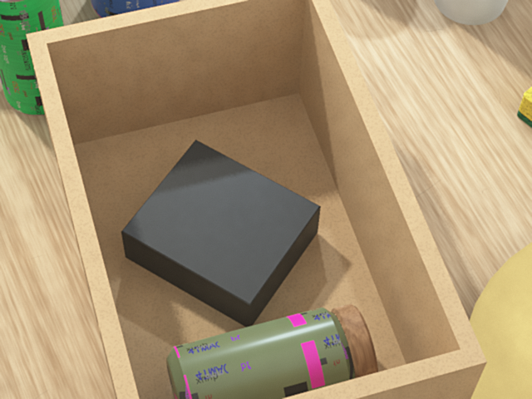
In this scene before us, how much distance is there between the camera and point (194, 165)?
2.633 feet

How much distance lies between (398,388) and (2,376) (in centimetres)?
27.4

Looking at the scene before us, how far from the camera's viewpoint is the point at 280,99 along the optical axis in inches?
34.66

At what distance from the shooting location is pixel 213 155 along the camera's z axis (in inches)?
31.80

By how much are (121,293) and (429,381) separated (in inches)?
9.57

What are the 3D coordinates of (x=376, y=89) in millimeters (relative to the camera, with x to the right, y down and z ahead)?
(84, -84, 891)

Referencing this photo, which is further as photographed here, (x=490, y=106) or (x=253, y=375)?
(x=490, y=106)

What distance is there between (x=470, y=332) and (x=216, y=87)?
0.961ft

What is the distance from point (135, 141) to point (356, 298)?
7.97 inches

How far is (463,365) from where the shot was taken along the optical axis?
0.640 meters

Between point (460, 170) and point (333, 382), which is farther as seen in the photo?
point (460, 170)

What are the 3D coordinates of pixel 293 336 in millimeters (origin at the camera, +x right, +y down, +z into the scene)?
(17, 84, 710)

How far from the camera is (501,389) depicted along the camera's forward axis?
2.456ft

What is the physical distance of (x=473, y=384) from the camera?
0.666m

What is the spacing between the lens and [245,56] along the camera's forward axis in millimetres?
828

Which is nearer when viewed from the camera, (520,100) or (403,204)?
(403,204)

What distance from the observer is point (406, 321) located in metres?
0.740
